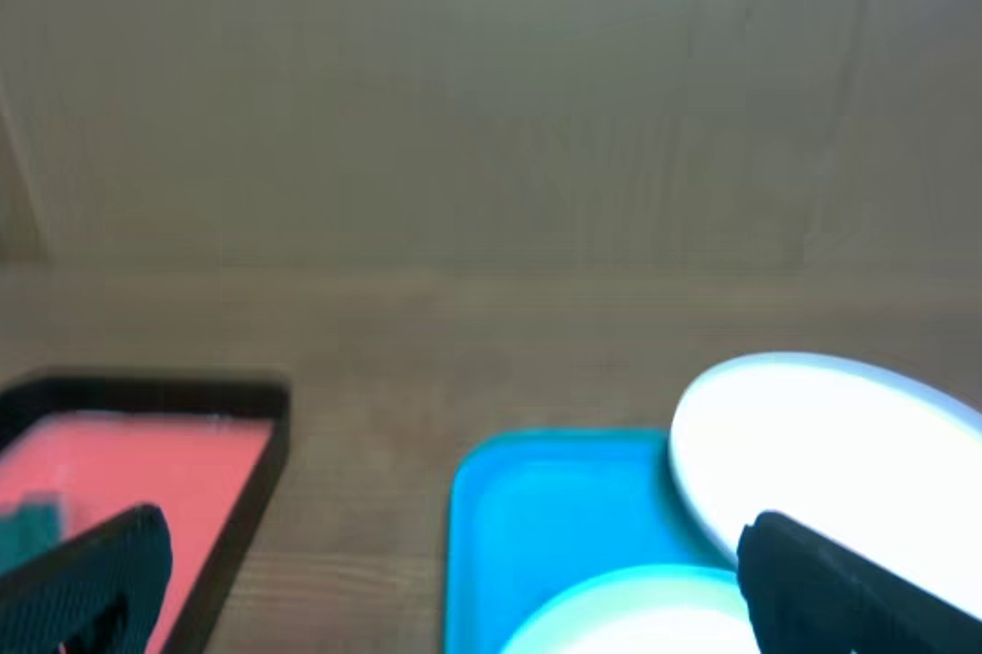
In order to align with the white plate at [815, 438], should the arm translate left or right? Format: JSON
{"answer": "right"}
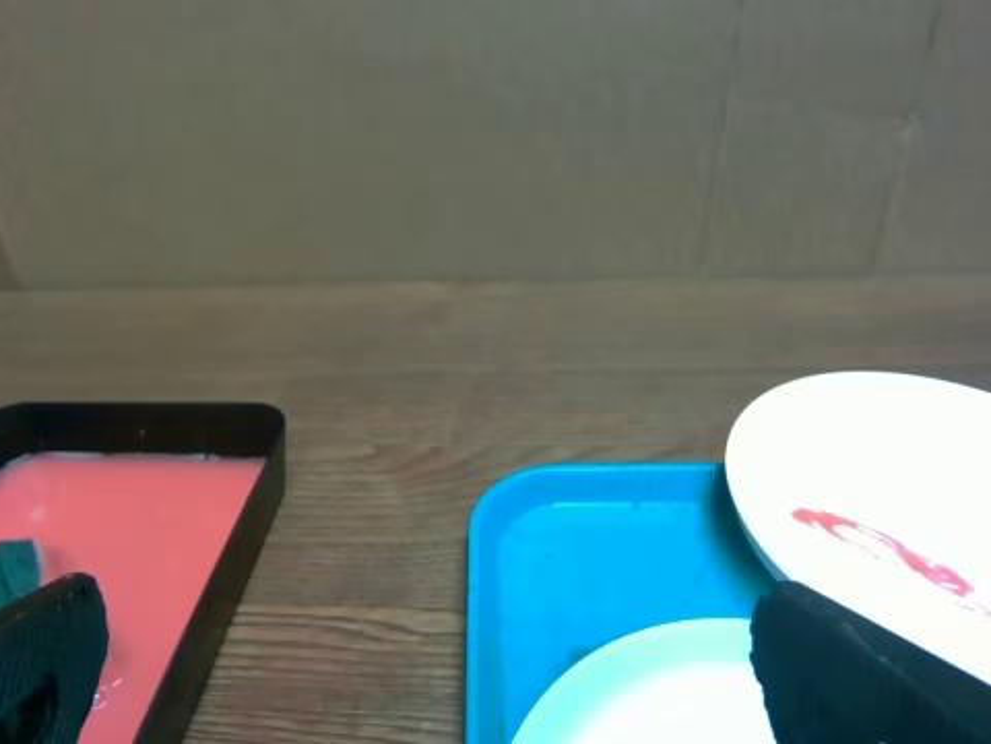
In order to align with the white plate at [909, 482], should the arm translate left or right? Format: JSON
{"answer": "right"}
